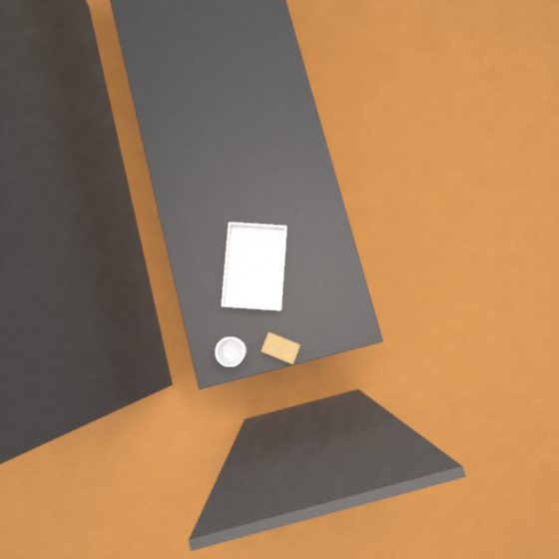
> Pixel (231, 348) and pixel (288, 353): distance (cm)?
15.7
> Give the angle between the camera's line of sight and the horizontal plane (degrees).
83
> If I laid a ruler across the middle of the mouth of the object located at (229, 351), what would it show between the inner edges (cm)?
6.5
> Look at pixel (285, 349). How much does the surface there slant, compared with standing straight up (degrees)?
90
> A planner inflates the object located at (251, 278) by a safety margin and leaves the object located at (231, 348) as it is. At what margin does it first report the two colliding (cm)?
7.9
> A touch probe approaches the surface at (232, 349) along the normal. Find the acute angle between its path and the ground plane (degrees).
90
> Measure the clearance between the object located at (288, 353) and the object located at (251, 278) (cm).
5.9
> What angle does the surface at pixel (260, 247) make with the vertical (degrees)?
90
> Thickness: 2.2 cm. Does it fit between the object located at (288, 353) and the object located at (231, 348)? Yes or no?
Yes
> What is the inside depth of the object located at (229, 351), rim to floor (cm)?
9.2
